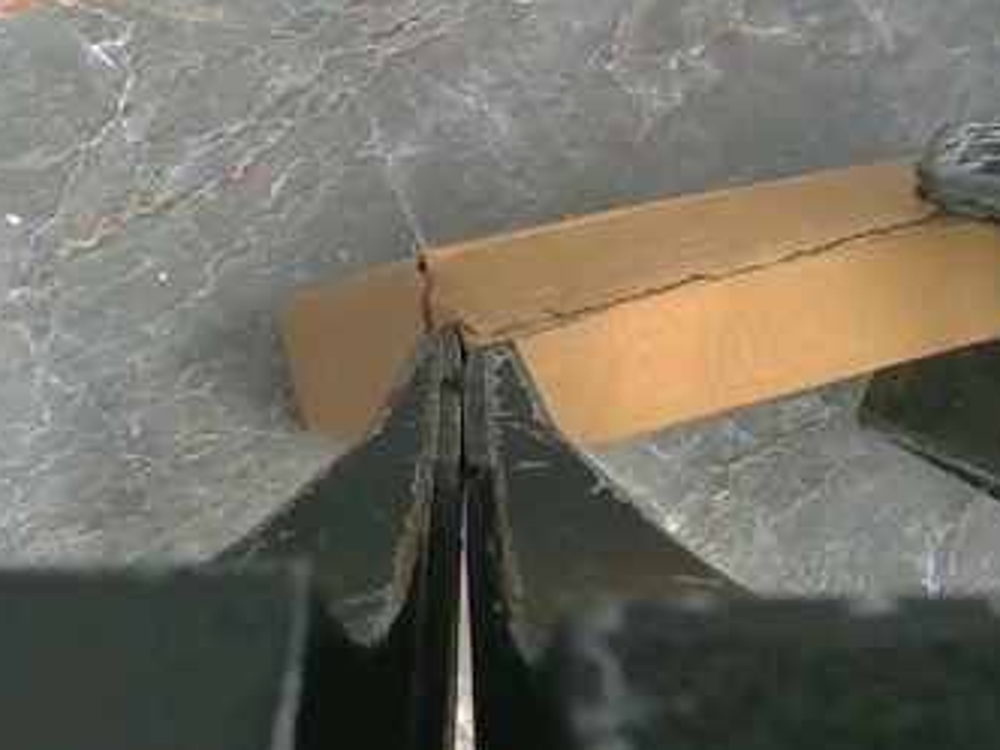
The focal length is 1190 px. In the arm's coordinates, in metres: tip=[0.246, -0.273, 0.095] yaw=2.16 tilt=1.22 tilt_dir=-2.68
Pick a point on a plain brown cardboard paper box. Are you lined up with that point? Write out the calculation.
Plain brown cardboard paper box: at (655, 317)
Where the gripper would land, going straight down: (326, 459)
Offset right in the image ≈ 0.022 m
Offset up in the image ≈ 0.006 m
Image right, in the arm's axes = (cos(yaw), sin(yaw)) = (cos(2.16), sin(2.16)) = (-0.556, 0.831)
Image up, in the arm's axes = (-sin(yaw), cos(yaw)) = (-0.831, -0.556)
Move = offset right × image right + offset up × image up = 0.022 × (-0.556, 0.831) + 0.006 × (-0.831, -0.556) = (-0.017, 0.015) m
Goal = tip + move = (0.246, -0.273) + (-0.017, 0.015) = (0.229, -0.258) m
Distance to move = √((-0.017)² + 0.015²) = 0.023 m
Lined up (within 0.02 m)? 0.023 ≥ 0.02, so no
